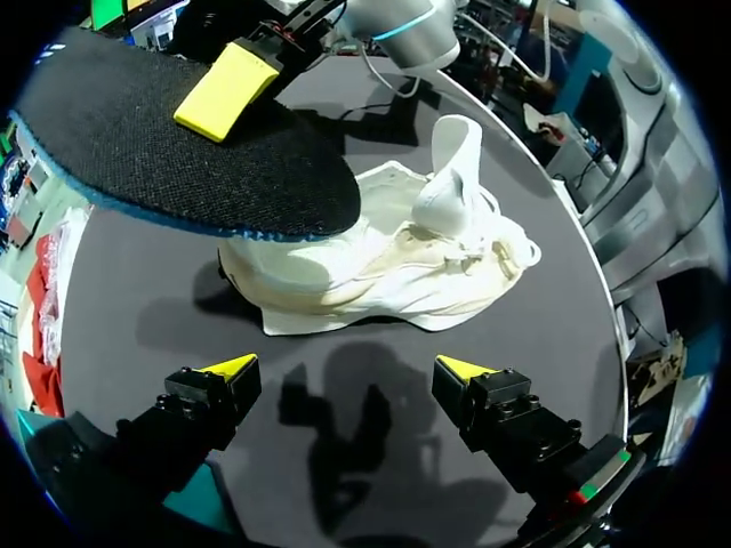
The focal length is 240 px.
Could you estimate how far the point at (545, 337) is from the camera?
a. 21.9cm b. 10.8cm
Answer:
a.
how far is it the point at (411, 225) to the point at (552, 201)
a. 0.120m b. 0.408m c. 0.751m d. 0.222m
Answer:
b.
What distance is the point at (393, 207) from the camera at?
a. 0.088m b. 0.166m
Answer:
b.
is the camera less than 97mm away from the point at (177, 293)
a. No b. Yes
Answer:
a.
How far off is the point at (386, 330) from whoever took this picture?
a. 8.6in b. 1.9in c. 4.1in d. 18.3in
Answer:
a.
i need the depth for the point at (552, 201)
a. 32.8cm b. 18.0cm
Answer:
a.
